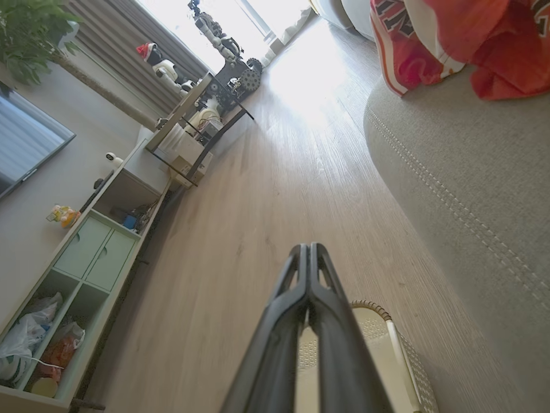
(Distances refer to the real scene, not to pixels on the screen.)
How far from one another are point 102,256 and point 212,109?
208.0cm

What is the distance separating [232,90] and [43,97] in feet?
5.921

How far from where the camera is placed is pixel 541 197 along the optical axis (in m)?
0.151

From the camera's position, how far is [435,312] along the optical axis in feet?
1.551

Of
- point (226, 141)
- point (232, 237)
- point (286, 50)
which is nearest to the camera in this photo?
point (232, 237)

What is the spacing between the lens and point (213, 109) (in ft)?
10.668

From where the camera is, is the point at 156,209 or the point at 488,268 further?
the point at 156,209

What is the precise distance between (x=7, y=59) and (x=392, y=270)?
382.9 cm

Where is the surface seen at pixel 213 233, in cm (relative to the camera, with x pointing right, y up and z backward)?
(-30.9, -13.8, -149.8)

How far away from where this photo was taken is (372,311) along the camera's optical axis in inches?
16.19

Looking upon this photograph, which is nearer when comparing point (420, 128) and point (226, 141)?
point (420, 128)

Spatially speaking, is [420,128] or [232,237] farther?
[232,237]

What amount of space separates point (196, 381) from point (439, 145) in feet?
3.123

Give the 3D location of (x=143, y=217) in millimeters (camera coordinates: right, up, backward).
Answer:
(-930, -81, -2127)

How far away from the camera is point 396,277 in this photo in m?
0.569

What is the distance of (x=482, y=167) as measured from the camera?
19.4 centimetres

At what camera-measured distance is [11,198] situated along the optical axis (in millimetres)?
2126

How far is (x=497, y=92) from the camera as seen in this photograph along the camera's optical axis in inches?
7.78

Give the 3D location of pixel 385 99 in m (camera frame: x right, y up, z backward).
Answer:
(0.146, 0.142, -0.361)

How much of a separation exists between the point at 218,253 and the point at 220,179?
776 millimetres

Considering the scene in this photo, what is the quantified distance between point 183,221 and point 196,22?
83.57 inches

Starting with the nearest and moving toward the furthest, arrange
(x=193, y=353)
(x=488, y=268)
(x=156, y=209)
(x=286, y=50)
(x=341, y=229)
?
(x=488, y=268) → (x=341, y=229) → (x=193, y=353) → (x=156, y=209) → (x=286, y=50)

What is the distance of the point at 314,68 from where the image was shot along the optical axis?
1.930m
